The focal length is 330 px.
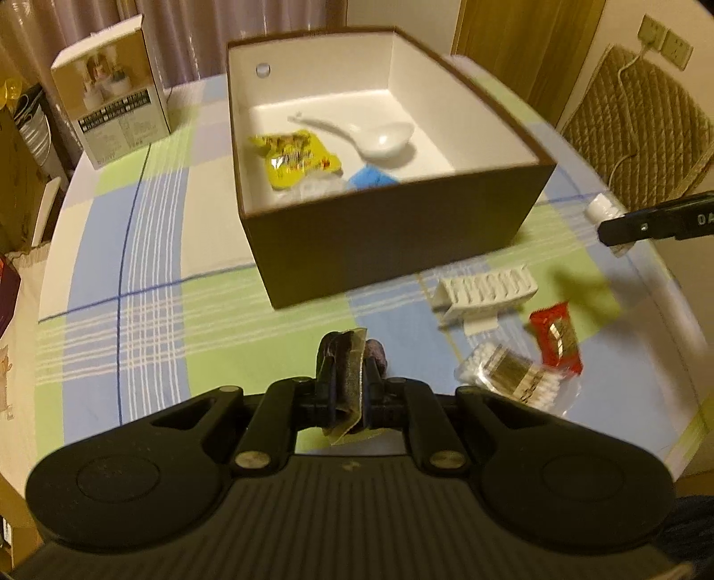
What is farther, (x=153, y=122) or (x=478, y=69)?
(x=478, y=69)

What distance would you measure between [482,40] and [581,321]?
2.219 feet

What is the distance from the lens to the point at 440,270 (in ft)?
0.992

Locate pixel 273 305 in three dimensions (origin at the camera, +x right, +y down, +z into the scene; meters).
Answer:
(-0.063, 0.018, 0.268)

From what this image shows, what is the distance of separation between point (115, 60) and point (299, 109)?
277 mm

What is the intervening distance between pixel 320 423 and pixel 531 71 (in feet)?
3.248

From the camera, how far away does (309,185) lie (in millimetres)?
314

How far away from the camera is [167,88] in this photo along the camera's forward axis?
1.107 metres

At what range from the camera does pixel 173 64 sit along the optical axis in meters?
1.037

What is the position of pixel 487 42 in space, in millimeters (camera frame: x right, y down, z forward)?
(322, -566, 581)

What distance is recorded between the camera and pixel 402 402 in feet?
0.305

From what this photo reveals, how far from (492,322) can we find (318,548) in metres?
0.265

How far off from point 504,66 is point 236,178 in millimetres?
816

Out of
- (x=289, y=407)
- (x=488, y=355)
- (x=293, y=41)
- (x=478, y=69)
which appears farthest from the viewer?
(x=478, y=69)

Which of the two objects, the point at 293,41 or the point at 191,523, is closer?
the point at 191,523

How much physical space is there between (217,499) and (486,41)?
2.869 ft

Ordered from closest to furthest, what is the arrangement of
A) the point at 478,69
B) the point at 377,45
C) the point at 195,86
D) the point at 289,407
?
1. the point at 289,407
2. the point at 377,45
3. the point at 195,86
4. the point at 478,69

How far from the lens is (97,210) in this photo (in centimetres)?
32.4

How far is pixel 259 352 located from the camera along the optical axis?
254mm

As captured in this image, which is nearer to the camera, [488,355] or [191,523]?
[191,523]

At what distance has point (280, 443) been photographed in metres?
0.066

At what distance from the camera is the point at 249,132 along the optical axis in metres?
0.394

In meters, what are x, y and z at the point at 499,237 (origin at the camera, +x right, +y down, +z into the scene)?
(0.141, -0.044, 0.292)
